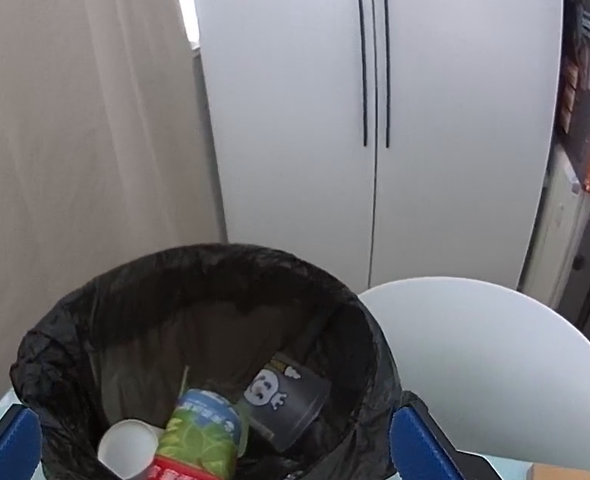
the spot at x=502, y=211 vs the spot at x=211, y=440 farther: The spot at x=502, y=211.
the spot at x=123, y=256 distance from lens: 1.03 m.
3D dist the spot at x=164, y=239 to the spot at x=211, y=440: 0.91 m.
